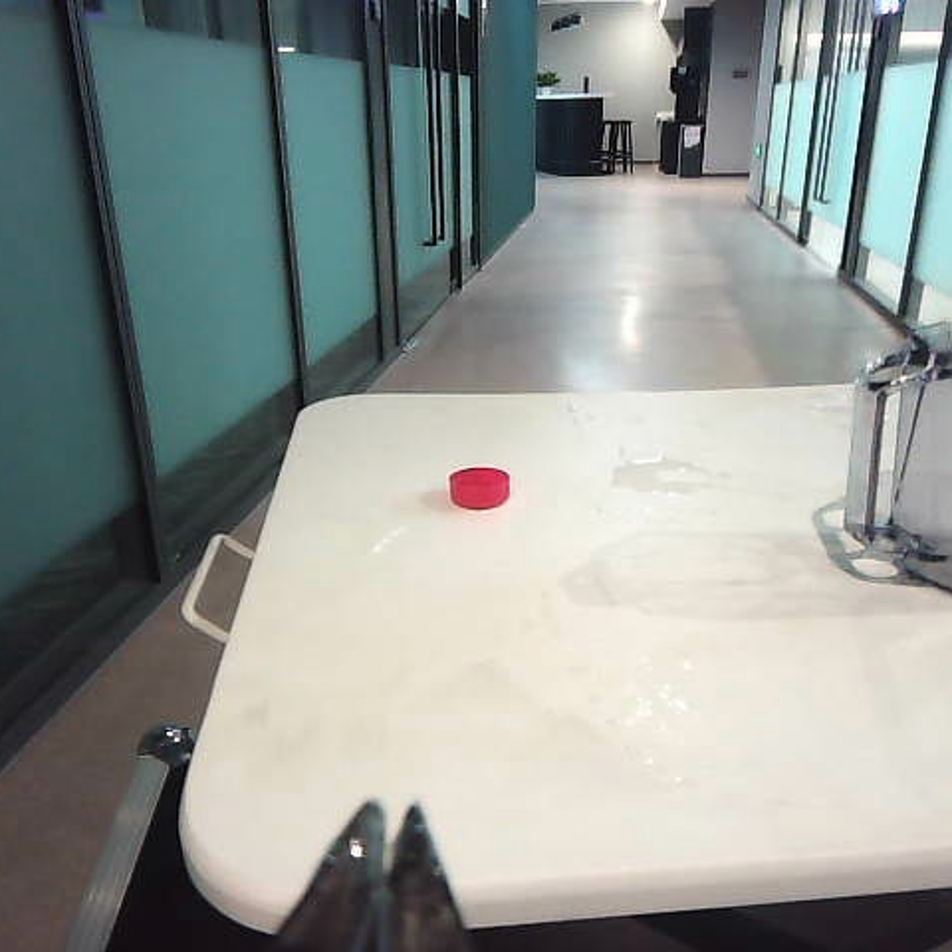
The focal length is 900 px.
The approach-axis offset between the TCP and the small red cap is 350 millimetres.
